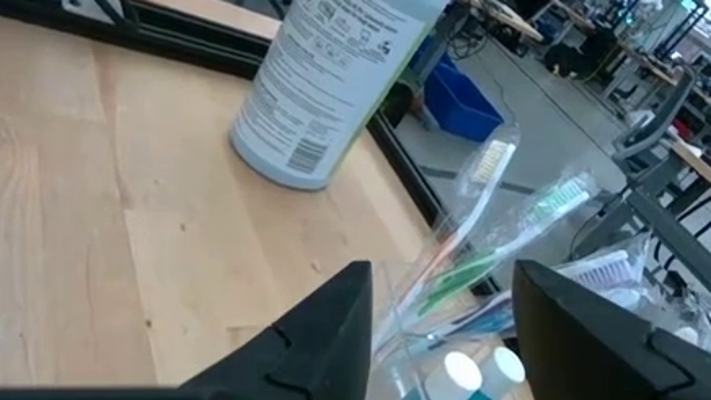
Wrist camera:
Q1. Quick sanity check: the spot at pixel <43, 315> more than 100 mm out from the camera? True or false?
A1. True.

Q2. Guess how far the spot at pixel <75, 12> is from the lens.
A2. From the viewpoint of this photo, the spot at pixel <75, 12> is 464 mm away.

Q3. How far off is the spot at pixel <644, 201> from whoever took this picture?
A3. The distance from the camera to the spot at pixel <644, 201> comes out to 2496 mm.

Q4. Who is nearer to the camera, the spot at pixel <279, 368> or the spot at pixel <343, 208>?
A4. Comparing the spot at pixel <279, 368> and the spot at pixel <343, 208>, the smaller distance from the camera belongs to the spot at pixel <279, 368>.

